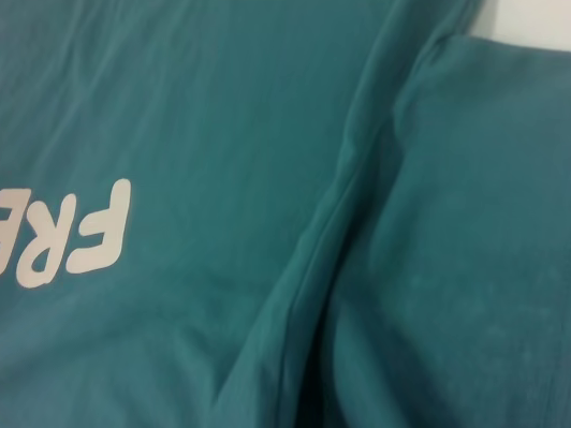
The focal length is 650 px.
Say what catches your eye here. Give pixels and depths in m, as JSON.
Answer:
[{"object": "sleeve", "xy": [479, 232], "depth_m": 0.227}]

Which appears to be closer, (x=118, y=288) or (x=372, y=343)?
(x=372, y=343)

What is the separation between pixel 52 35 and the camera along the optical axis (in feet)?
1.391

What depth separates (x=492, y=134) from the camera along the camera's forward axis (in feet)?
0.787

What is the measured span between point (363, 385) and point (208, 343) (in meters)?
0.070

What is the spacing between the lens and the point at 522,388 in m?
0.200

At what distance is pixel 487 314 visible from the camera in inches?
8.43

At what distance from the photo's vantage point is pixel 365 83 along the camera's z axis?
26.8 centimetres

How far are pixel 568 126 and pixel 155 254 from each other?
0.590 feet

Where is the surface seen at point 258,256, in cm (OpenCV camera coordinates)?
(-1.1, 1.8, 26.8)

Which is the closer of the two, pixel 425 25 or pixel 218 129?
pixel 425 25

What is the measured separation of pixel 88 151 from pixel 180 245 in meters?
0.098

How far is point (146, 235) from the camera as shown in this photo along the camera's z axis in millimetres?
306

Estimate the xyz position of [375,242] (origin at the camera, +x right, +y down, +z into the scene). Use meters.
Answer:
(0.034, 0.011, 0.244)

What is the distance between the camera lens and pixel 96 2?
417mm

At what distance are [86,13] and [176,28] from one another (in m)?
0.088

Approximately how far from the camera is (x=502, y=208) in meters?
0.227

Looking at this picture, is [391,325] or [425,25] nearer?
[391,325]
